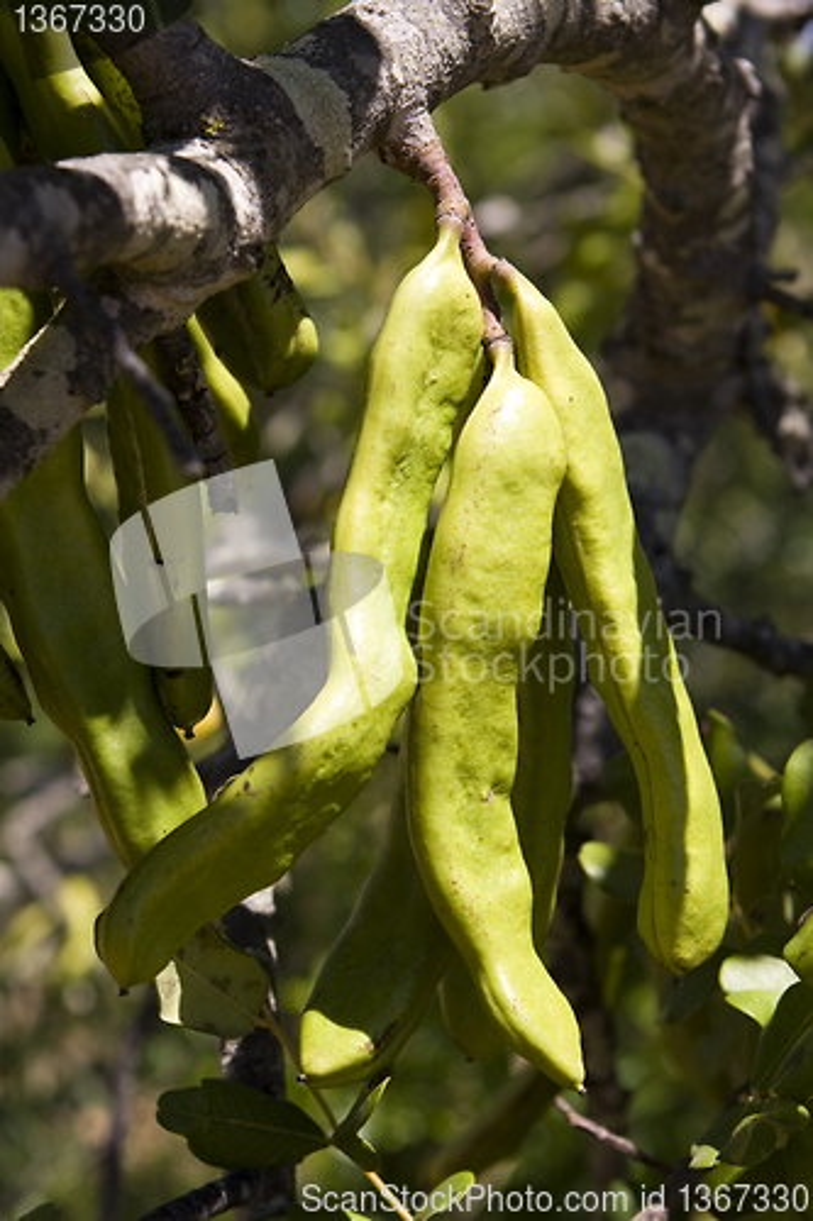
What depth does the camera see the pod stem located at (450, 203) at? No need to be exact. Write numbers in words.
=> thirty-three centimetres
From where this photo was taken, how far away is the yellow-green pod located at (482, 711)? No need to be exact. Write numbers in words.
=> thirty-one centimetres
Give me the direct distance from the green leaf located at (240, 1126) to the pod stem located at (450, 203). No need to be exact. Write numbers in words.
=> twenty centimetres
